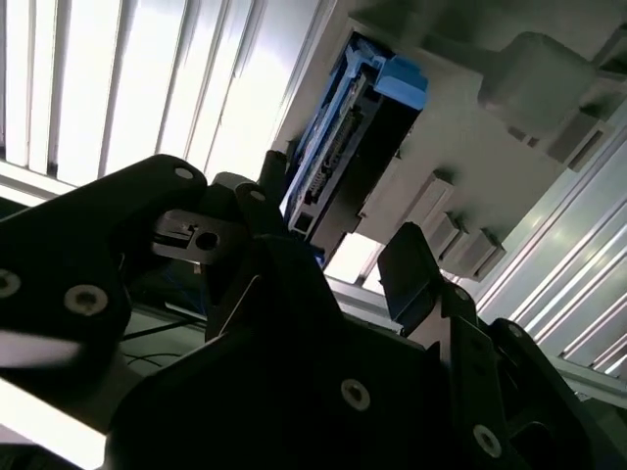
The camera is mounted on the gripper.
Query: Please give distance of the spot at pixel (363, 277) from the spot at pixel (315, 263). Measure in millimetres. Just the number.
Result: 275
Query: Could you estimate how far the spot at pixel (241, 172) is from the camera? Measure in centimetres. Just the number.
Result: 31.1
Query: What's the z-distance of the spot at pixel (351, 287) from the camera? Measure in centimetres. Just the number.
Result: 36.7
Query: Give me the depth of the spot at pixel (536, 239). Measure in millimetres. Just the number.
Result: 332
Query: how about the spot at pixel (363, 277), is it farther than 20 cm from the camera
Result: Yes.
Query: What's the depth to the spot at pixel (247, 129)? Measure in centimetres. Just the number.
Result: 29.3
